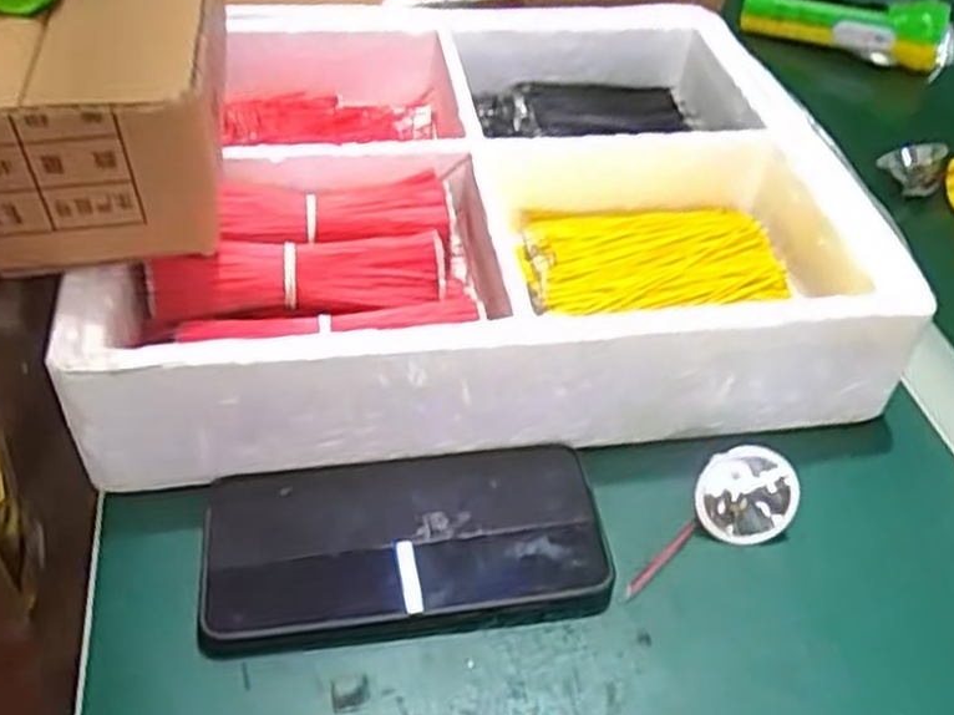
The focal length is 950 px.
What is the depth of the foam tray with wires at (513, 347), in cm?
53.9
